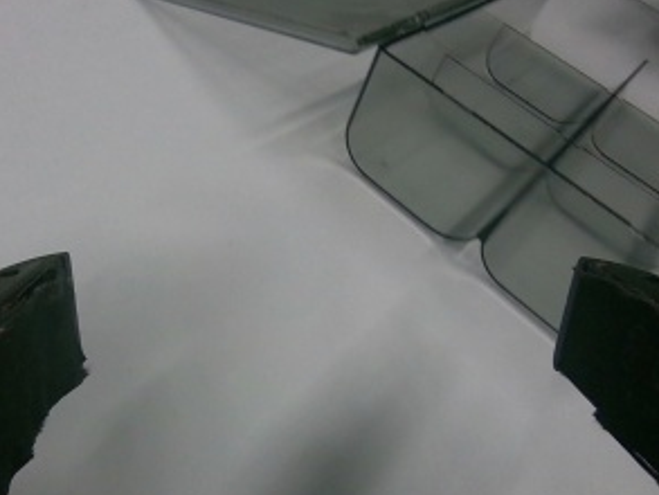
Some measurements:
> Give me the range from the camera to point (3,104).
Close to 14.5 cm.
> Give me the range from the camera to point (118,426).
Close to 10.2 cm.
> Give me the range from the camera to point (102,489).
Close to 9.4 cm.
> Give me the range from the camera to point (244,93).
Close to 18.7 cm.
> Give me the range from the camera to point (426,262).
Close to 16.4 cm.
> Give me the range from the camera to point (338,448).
Close to 11.7 cm.
